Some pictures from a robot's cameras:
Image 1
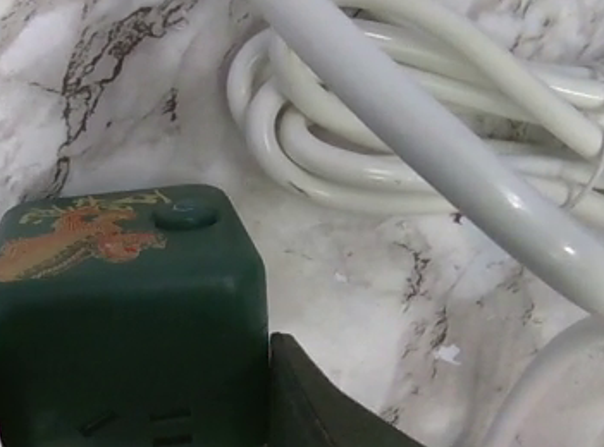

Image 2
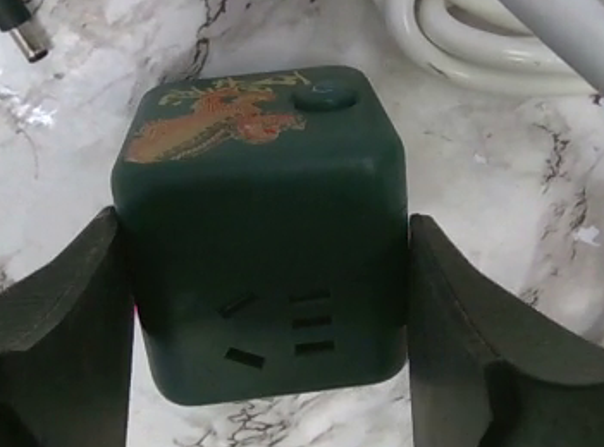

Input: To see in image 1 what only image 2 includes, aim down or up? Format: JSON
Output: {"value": "down"}
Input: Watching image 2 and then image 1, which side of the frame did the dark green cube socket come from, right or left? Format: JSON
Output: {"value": "right"}
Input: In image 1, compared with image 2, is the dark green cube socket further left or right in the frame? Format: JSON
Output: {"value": "left"}
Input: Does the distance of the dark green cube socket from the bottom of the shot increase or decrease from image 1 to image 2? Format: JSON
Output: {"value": "increase"}
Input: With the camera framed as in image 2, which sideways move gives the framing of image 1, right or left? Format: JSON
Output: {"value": "right"}
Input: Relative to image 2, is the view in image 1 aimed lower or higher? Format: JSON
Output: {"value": "higher"}
